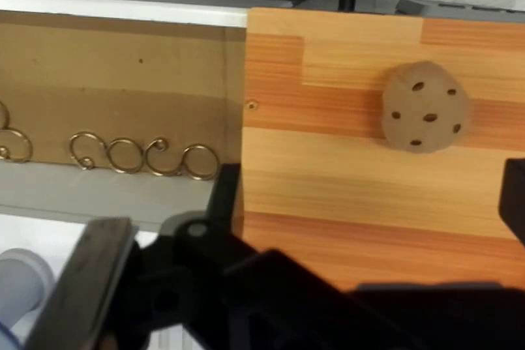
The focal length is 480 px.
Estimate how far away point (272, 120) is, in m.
0.313
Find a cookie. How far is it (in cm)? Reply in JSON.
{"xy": [425, 107], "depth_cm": 28.5}
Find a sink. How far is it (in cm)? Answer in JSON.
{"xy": [68, 55], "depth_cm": 41.3}
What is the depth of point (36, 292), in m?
0.358
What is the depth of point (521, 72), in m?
0.286
